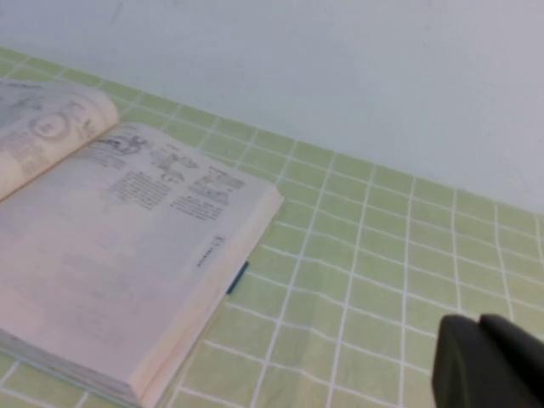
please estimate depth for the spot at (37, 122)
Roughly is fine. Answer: 0.46 m
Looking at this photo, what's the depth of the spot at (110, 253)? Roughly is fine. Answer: 0.38 m
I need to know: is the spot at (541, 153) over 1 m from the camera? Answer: no
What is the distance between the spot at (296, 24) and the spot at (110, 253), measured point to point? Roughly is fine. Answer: 0.32 m
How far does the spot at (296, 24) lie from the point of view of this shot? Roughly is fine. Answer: 0.55 m
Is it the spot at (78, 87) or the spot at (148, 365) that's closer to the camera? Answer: the spot at (148, 365)
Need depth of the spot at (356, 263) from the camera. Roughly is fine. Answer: 0.46 m
